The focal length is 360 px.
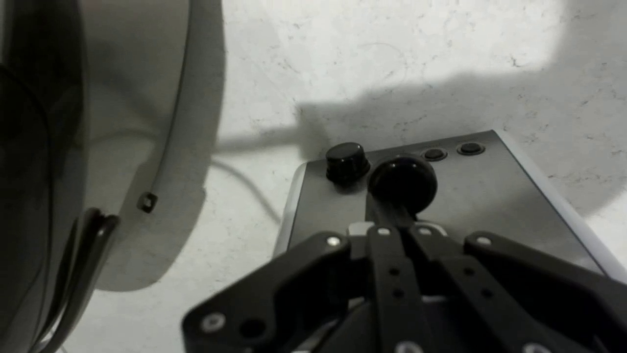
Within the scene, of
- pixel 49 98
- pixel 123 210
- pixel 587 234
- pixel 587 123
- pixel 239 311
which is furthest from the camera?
pixel 587 123

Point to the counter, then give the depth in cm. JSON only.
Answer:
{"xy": [338, 59], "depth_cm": 24.8}

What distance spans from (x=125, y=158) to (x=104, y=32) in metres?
0.08

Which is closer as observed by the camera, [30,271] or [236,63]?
[30,271]

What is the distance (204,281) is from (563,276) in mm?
349

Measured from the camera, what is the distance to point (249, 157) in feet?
0.97

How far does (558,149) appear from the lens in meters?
0.27

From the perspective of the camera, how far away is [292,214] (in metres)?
0.21

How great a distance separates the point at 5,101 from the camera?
10.6 centimetres

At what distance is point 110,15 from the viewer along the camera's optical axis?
134 mm

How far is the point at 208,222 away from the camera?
1.107 ft

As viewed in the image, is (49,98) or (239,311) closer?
(239,311)

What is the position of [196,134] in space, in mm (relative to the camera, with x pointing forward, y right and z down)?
(289, -97, -35)

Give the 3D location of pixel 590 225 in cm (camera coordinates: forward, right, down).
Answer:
(30.3, 23.1, 4.0)

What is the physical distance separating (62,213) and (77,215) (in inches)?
0.50

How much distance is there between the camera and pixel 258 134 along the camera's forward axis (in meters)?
0.28

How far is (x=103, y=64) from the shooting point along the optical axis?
0.14 meters

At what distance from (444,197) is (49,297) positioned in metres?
0.21
